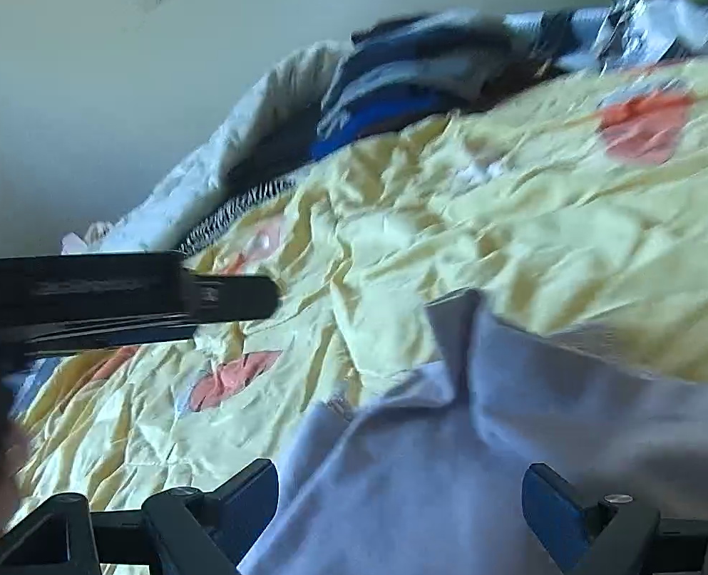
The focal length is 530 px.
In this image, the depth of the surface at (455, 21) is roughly 627 millimetres.
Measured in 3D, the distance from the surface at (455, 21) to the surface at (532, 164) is 339 millimetres.
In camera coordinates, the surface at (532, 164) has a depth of 401 millimetres.
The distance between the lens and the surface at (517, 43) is 630 millimetres.
